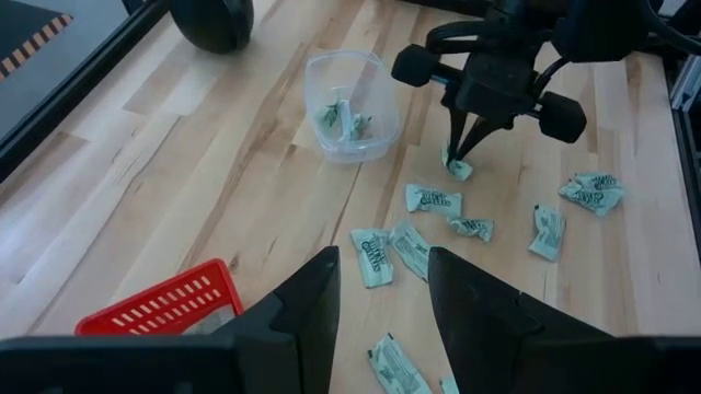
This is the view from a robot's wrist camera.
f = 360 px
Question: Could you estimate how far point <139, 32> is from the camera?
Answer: 19.6 inches.

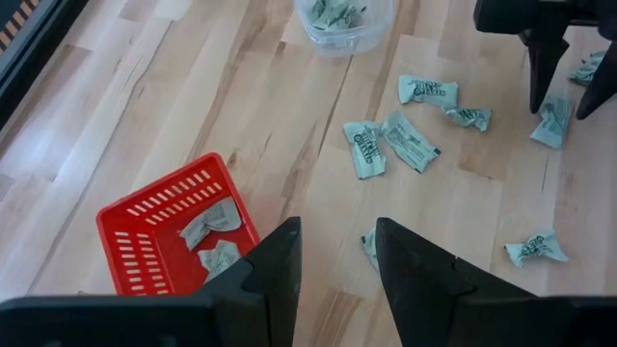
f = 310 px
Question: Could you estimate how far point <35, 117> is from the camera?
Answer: 14.0 inches.

